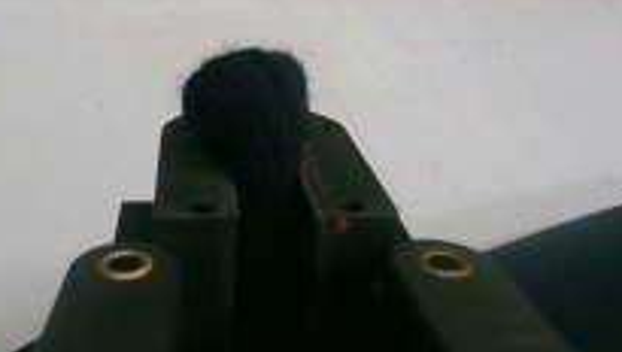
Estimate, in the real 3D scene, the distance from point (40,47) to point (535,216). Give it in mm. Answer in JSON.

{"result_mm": 226}

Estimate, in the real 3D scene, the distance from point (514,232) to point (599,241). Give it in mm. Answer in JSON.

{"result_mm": 35}

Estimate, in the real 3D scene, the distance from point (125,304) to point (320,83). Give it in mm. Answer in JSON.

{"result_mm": 255}

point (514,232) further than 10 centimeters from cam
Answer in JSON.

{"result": true}

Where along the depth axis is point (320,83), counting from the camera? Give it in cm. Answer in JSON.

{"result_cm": 31.5}

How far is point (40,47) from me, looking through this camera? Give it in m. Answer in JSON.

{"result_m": 0.271}

